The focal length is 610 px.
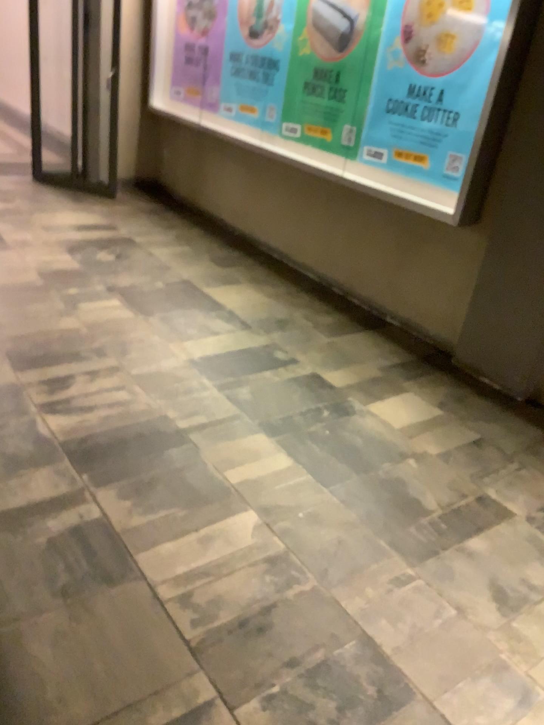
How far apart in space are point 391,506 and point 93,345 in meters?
1.60

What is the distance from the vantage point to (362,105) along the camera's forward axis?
12.2ft

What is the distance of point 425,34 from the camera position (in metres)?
3.29

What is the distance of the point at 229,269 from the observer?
412cm

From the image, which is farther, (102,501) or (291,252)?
(291,252)

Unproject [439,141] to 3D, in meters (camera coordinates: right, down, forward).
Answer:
(0.92, -1.16, 3.31)

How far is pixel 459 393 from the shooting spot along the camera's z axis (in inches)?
123

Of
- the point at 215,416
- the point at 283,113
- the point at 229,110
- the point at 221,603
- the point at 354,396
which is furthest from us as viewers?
the point at 229,110

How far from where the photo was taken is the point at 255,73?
4582 mm

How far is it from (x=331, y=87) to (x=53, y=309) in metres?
2.27

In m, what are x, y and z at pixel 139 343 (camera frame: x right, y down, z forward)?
(-0.66, -0.06, 3.03)

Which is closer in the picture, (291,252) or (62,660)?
(62,660)

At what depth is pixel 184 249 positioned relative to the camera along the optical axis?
4246 millimetres

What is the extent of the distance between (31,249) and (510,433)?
2966 mm

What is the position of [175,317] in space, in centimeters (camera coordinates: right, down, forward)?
(-52, -21, 335)

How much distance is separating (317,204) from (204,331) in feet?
5.16

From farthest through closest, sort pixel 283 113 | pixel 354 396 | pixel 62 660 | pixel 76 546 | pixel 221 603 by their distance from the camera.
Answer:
pixel 283 113 > pixel 354 396 > pixel 76 546 > pixel 221 603 > pixel 62 660

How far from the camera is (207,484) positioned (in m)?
2.19

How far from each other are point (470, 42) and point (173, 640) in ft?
9.99

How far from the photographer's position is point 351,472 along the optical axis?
93.6 inches

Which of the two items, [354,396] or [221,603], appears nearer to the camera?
[221,603]

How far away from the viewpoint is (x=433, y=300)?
3576 millimetres

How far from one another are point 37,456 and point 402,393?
1708 mm
